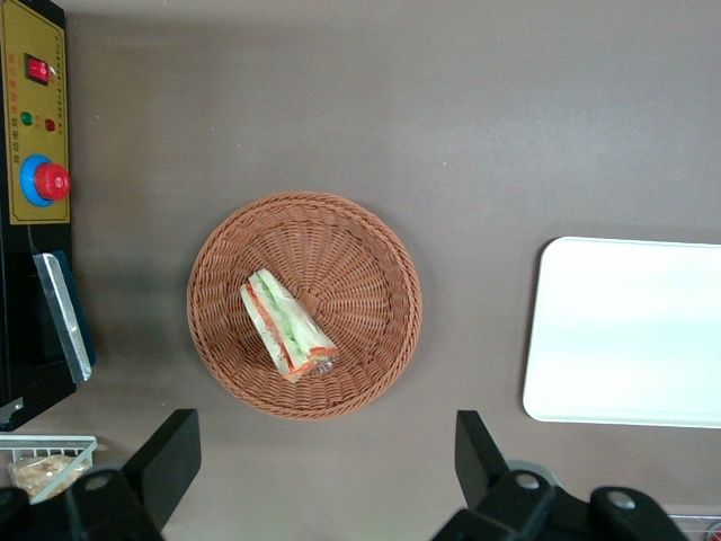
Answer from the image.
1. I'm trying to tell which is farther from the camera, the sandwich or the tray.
the tray
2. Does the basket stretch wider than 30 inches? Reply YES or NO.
NO
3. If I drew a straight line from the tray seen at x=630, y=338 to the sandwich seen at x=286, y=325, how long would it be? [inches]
18.7 inches
